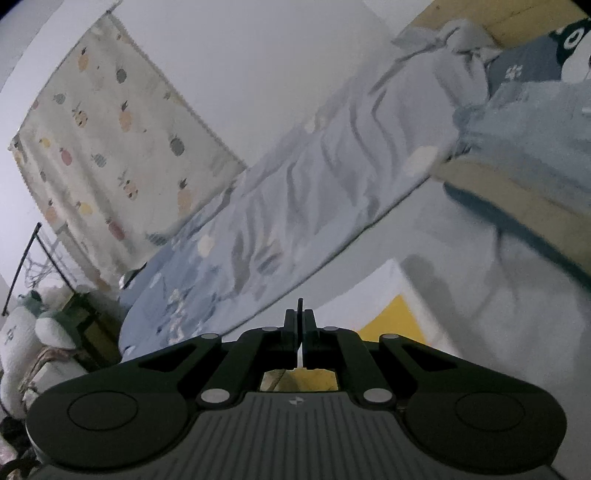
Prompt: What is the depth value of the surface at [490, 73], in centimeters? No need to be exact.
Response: 46

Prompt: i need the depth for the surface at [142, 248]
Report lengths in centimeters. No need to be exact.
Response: 128

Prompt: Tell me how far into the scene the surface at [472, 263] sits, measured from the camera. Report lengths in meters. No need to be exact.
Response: 0.25

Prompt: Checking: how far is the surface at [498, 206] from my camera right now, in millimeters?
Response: 224

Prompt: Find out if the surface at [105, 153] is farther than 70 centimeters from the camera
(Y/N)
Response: Y

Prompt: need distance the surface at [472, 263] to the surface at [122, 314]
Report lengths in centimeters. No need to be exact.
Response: 163

